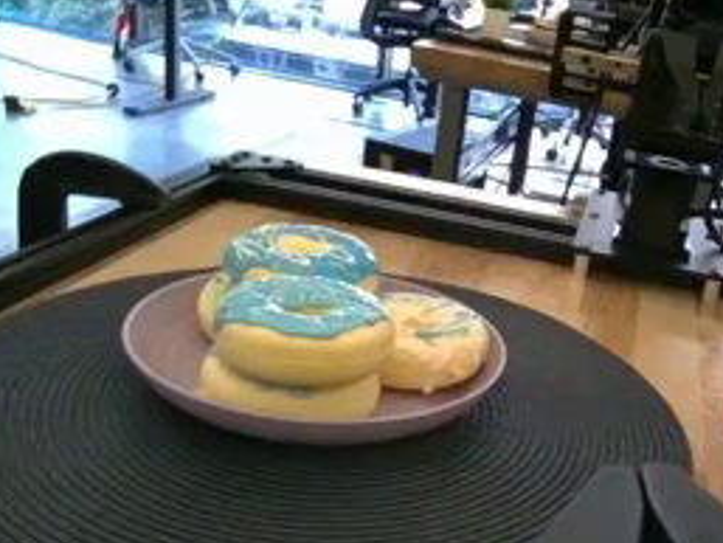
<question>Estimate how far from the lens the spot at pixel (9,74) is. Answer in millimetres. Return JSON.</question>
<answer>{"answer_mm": 5133}</answer>
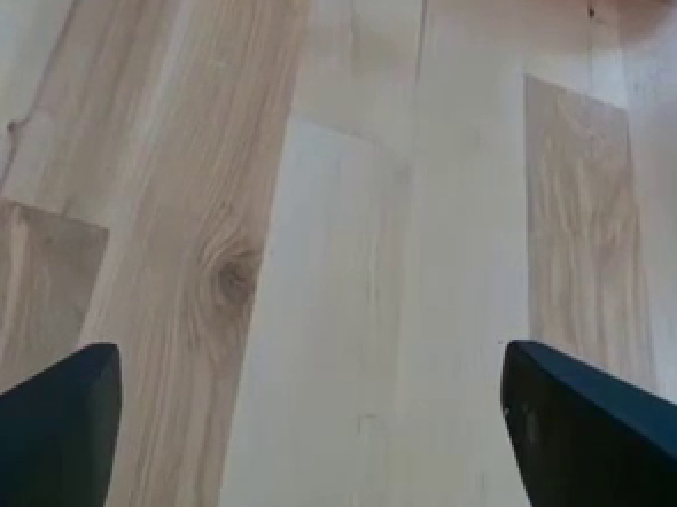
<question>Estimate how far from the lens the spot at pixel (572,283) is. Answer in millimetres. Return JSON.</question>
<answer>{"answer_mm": 265}</answer>
